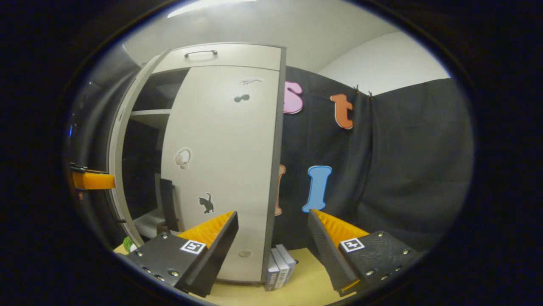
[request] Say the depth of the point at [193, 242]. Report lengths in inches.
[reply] Around 2.6 inches.
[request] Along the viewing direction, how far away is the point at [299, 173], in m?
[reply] Around 0.670 meters.
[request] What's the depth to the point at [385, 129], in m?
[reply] Around 0.653 meters.
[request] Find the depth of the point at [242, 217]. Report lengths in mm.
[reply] Around 271 millimeters.
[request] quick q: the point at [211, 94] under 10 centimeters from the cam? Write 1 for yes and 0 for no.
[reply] 0
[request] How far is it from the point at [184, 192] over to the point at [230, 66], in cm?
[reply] Around 36.4 centimeters.
